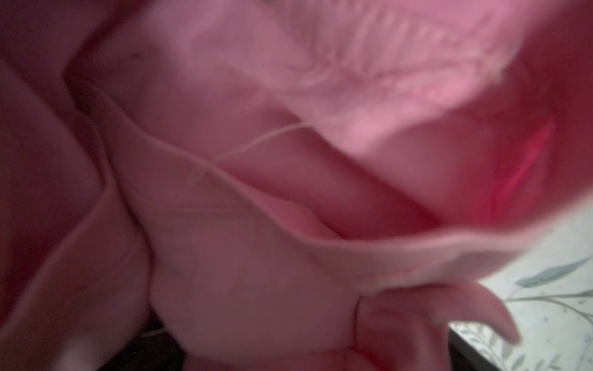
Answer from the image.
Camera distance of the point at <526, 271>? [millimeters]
88 millimeters
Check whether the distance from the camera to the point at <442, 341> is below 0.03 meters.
no
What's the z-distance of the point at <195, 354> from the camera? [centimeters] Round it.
6 centimeters
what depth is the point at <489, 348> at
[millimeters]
97 millimeters
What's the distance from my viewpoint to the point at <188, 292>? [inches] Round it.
3 inches
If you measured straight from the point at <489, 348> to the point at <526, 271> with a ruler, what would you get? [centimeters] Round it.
4 centimeters
